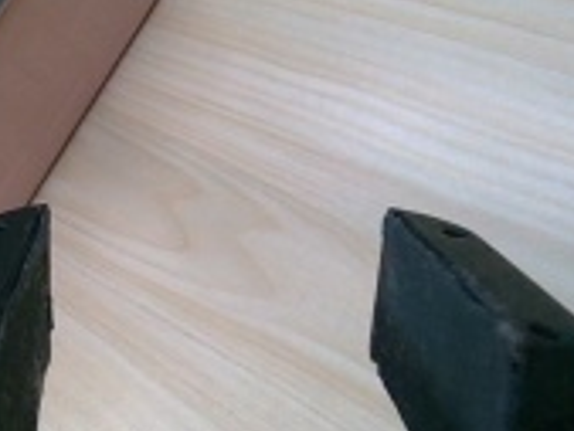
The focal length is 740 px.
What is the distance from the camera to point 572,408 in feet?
0.254

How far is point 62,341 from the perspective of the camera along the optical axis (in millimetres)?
290

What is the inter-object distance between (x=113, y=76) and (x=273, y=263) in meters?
0.130

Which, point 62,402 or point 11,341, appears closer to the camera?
point 11,341

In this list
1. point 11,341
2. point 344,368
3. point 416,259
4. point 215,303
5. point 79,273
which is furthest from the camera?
point 79,273

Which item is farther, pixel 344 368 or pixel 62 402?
pixel 62 402

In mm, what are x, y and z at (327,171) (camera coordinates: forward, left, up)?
(269, -13, 16)

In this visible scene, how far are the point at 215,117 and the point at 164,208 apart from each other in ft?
0.140

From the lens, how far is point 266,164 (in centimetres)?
28.1

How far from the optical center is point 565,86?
0.246 m

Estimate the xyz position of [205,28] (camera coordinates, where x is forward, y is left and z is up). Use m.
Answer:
(0.319, 0.036, 0.081)

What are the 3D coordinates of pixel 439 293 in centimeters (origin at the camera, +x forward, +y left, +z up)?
(9.1, -1.7, -0.9)

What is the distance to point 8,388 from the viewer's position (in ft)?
0.240

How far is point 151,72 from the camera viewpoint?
1.062ft

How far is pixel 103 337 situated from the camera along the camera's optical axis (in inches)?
11.10

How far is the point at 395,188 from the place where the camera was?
10.10 inches

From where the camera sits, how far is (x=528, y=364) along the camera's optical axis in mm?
76

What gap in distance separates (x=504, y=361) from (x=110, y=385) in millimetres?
220

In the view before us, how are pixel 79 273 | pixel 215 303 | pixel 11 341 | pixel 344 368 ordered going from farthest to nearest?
pixel 79 273 > pixel 215 303 > pixel 344 368 > pixel 11 341

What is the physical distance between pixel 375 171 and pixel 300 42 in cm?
6.7

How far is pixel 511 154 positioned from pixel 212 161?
4.26 inches

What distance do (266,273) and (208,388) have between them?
45mm

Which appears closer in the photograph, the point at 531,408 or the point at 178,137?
the point at 531,408
